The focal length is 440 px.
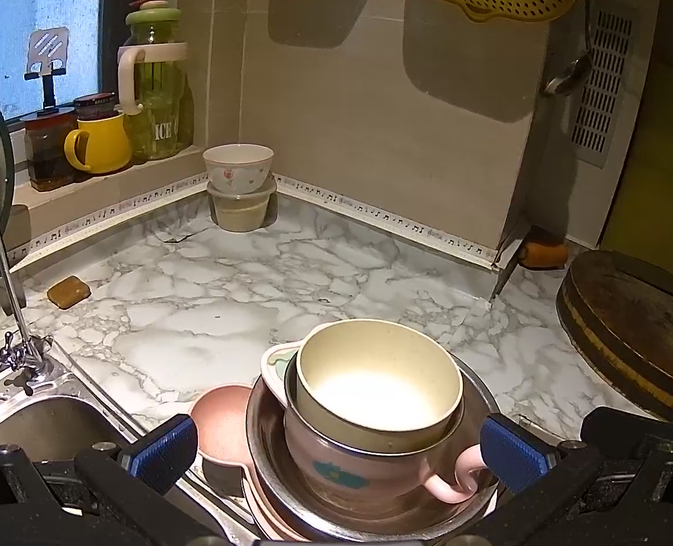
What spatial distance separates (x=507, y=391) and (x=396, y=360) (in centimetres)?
19.5

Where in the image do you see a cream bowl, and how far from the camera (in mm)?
[379,379], 324 mm

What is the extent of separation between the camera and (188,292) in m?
0.55

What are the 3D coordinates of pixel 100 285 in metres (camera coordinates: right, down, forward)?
(-0.318, 0.011, 0.539)

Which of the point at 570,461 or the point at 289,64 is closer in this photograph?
the point at 570,461

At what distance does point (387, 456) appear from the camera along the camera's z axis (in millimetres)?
243

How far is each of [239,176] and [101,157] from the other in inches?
8.25

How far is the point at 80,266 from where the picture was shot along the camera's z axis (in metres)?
0.55

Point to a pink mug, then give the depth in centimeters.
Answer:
(345,465), 25.1 centimeters

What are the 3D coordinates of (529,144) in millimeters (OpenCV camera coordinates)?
(255, -176, 536)

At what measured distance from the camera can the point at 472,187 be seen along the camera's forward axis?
0.57m

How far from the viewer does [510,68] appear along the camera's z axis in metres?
0.48

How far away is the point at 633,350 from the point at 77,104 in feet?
2.62

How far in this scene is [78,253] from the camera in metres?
0.55

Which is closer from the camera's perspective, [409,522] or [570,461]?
[570,461]

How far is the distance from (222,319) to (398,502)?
0.31m

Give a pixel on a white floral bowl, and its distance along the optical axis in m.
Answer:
[239,167], 0.633 m

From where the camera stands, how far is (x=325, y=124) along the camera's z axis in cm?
66.1

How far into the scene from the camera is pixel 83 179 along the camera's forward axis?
0.55m

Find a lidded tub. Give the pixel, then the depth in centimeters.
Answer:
(241, 208), 68.9 centimeters

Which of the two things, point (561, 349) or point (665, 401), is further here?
point (561, 349)
